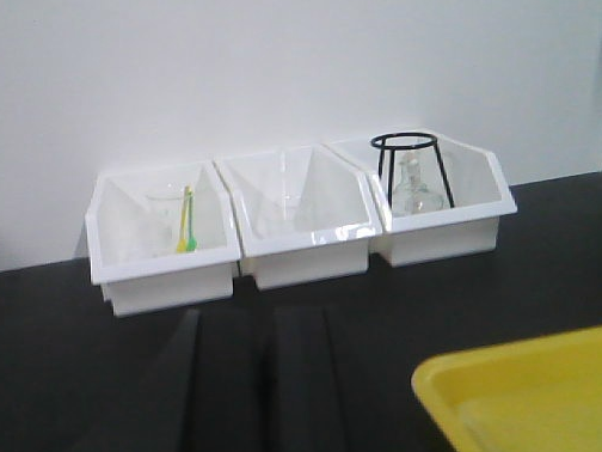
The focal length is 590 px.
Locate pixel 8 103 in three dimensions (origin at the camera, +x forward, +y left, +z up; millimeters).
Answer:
(715, 367, 154)

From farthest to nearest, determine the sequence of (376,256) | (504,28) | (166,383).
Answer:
1. (504,28)
2. (376,256)
3. (166,383)

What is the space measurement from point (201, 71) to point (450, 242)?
385 mm

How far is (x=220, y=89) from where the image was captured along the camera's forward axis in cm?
78.1

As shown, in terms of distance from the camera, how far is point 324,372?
0.09 meters

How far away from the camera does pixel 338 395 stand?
0.09 m

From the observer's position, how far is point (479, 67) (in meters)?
0.87

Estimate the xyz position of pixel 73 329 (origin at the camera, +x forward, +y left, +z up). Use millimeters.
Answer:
(610, 239, -109)

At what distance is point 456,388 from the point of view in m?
0.45

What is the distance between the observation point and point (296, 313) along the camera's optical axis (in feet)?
0.36

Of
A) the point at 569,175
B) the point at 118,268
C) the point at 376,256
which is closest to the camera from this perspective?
the point at 118,268

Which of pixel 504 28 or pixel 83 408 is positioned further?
pixel 504 28

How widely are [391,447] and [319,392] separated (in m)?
0.01

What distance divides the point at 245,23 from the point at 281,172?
0.21m

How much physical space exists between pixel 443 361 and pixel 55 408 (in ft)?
1.04

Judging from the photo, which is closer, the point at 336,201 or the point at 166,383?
the point at 166,383

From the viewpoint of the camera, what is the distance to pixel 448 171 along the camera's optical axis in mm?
782

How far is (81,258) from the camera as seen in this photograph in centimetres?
79.5

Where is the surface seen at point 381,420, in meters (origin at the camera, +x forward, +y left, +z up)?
(0.086, -0.011, -0.028)

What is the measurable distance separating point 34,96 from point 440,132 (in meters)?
0.57

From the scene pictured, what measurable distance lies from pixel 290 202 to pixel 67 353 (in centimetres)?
38.4

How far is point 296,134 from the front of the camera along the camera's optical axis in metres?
0.83
